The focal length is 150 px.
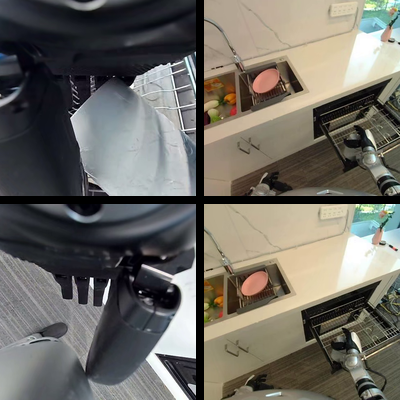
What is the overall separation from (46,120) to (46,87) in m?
0.013

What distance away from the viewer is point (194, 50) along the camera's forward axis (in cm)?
6.6

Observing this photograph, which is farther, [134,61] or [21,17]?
[134,61]

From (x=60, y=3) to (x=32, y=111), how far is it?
0.119 feet

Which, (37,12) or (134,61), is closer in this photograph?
(37,12)

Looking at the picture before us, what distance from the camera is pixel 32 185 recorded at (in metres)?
0.059

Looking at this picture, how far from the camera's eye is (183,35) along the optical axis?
0.185 feet

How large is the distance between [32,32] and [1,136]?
3.6 cm

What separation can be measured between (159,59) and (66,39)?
43 mm

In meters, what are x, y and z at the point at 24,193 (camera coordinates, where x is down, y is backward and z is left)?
(0.039, -0.060, 0.030)

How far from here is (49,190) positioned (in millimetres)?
64

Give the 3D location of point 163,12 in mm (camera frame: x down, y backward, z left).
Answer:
(-29, -49, -22)

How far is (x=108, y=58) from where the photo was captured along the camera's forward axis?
0.206 ft

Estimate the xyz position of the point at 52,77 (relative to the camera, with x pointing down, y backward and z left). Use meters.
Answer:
(-0.009, -0.062, 0.019)

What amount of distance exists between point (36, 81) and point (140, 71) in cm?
5.6

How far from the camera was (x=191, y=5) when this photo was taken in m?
0.049

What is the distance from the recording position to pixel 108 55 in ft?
0.200

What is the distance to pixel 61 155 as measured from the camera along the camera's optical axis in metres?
0.064

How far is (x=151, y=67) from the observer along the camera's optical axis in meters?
0.078

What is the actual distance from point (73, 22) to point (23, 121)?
0.038 metres
